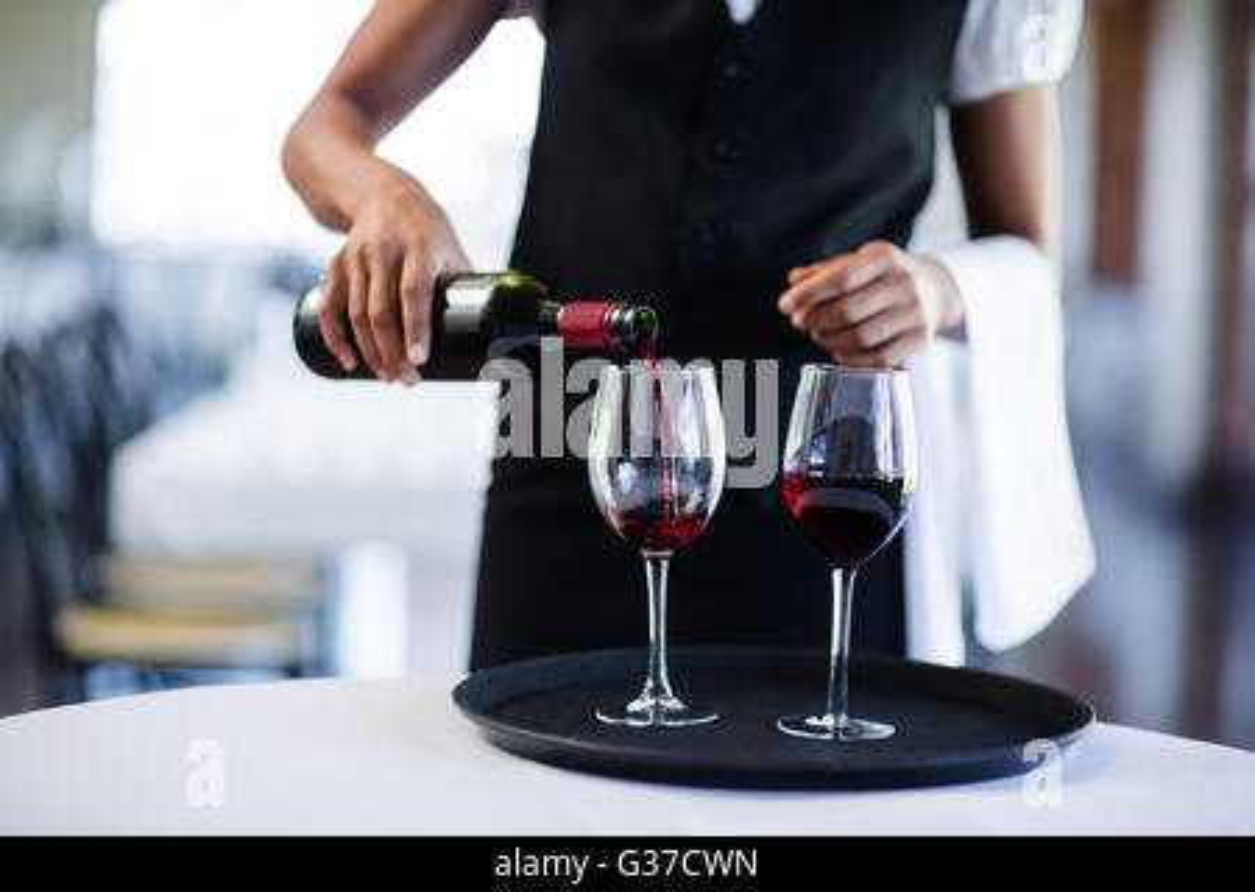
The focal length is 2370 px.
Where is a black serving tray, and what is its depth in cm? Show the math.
Pixel: (754, 703)
Opposite edges: (458, 703), (1089, 726)
Apparent size = √((1089 - 458)² + (726 - 703)²) = 631 px
Real size ≈ 34.4 cm
Depth = focal length × real size / apparent size = 2370 × 34.4 / 631 = 129.2 cm
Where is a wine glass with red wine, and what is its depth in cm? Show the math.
Pixel: (849, 503)
Opposite edges: (835, 740), (854, 369)
Apparent size = √((854 - 835)² + (740 - 369)²) = 371 px
Real size ≈ 20.4 cm
Depth = focal length × real size / apparent size = 2370 × 20.4 / 371 = 130.3 cm
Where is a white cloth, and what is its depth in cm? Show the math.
Pixel: (997, 461)
Opposite edges: (985, 645), (1008, 238)
Apparent size = √((1008 - 985)² + (645 - 238)²) = 408 px
Real size ≈ 29.3 cm
Depth = focal length × real size / apparent size = 2370 × 29.3 / 408 = 170.2 cm
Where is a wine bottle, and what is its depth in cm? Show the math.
Pixel: (489, 324)
Opposite edges: (294, 335), (653, 316)
Apparent size = √((653 - 294)² + (335 - 316)²) = 360 px
Real size ≈ 22.9 cm
Depth = focal length × real size / apparent size = 2370 × 22.9 / 360 = 150.8 cm
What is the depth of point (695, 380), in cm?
130.8
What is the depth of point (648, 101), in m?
1.649
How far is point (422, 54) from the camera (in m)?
1.731
